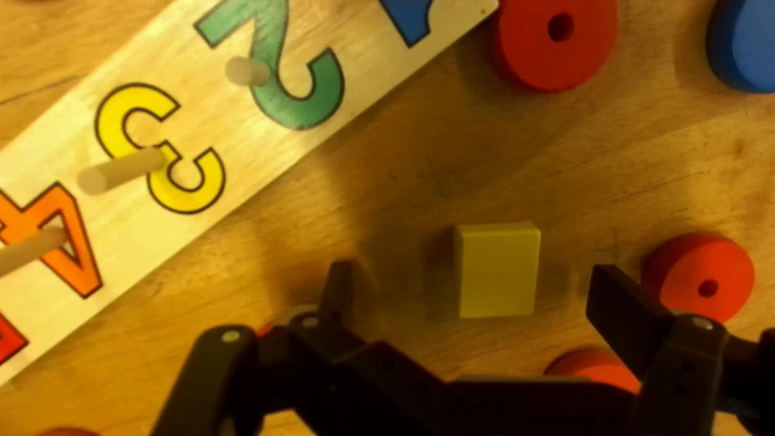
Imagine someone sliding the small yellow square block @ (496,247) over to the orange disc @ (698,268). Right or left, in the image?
right
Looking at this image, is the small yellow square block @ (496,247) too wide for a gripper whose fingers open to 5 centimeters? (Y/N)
N
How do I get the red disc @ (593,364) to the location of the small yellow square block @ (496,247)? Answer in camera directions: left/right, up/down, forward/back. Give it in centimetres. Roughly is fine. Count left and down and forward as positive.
4, -5, -2
